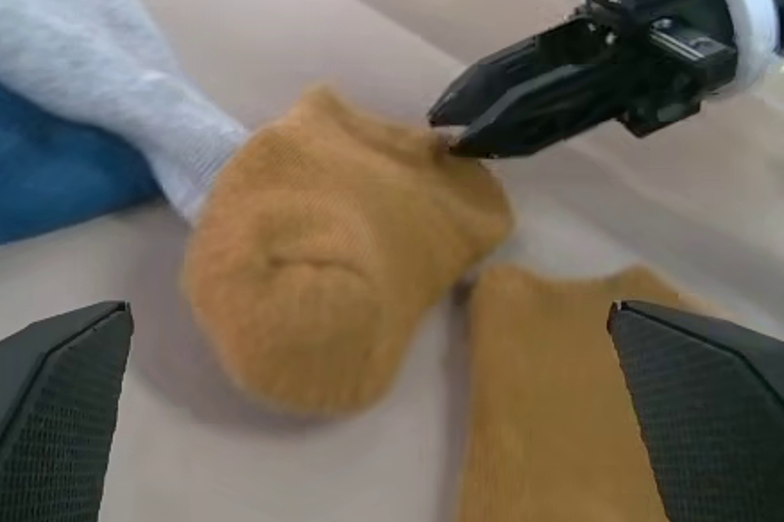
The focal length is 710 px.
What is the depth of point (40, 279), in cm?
17.9
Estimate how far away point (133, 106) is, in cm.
20.2
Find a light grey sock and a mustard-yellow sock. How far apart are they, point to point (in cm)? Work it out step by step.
Light grey sock: pixel (49, 22), depth ≈ 21.4 cm
Mustard-yellow sock: pixel (344, 220), depth ≈ 18.9 cm
Gap across the image ≈ 10.9 cm
Depth gap = 21.4 - 18.9 = 2.5 cm
Total distance = sqrt(gap across the image^2 + depth gap^2) = sqrt(10.9^2 + 2.5^2) = 11.2 cm
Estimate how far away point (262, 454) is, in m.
0.16
